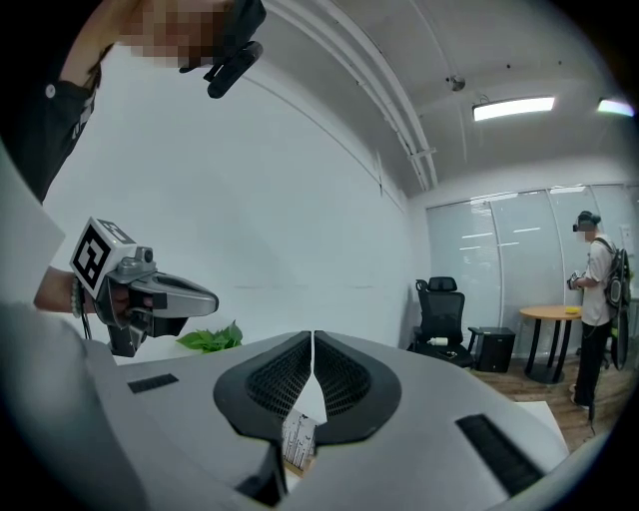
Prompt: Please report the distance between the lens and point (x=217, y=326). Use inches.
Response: approx. 16.7 inches

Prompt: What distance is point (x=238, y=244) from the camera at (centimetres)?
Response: approx. 50.4 centimetres

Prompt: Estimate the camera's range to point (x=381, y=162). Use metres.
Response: approx. 1.667 metres

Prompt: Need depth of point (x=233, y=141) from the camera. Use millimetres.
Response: approx. 490 millimetres

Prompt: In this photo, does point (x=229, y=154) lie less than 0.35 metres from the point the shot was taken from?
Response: no

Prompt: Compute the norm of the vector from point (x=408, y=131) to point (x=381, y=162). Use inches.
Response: approx. 19.8 inches

